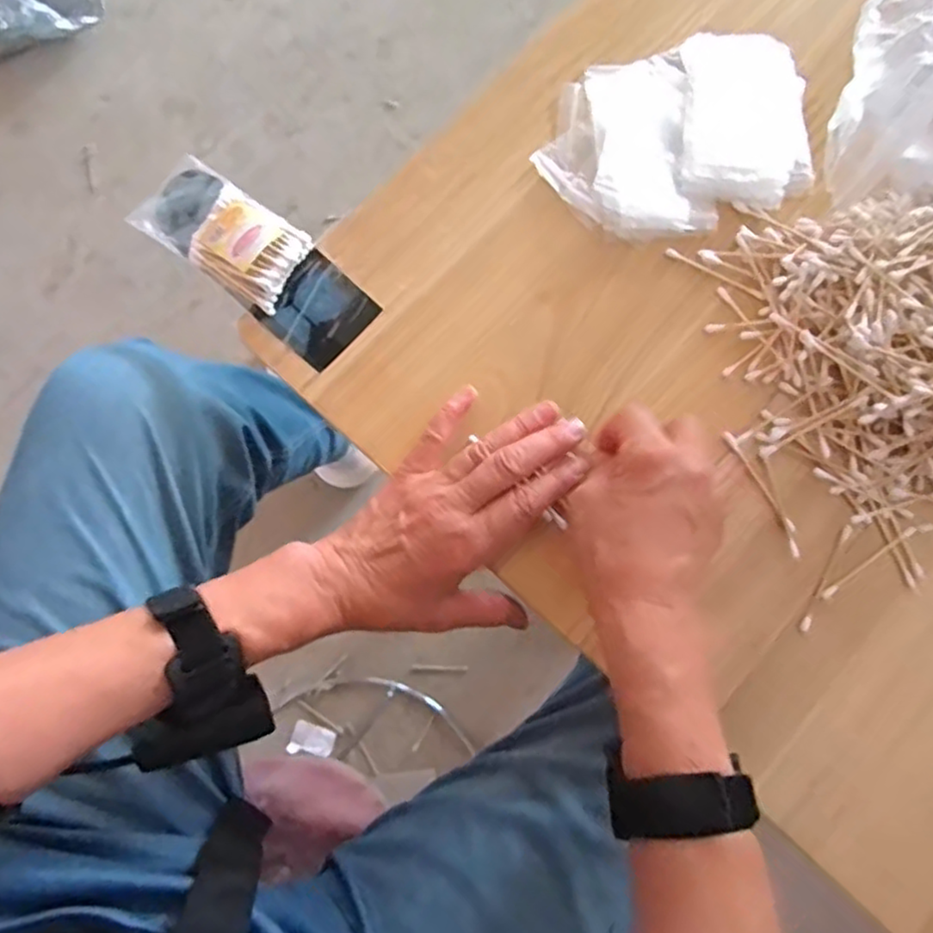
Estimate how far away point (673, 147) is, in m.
0.462
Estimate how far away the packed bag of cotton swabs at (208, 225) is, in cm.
46.3
